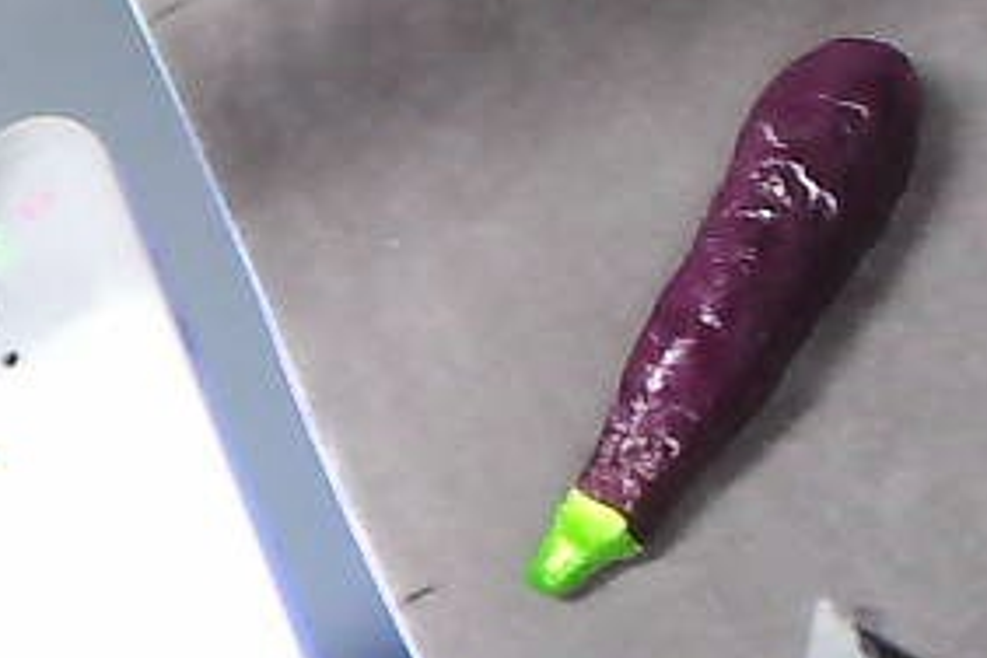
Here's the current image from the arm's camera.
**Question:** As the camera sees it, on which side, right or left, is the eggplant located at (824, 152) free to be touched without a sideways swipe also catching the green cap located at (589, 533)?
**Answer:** right

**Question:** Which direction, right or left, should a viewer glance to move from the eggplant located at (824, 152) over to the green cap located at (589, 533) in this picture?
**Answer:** left

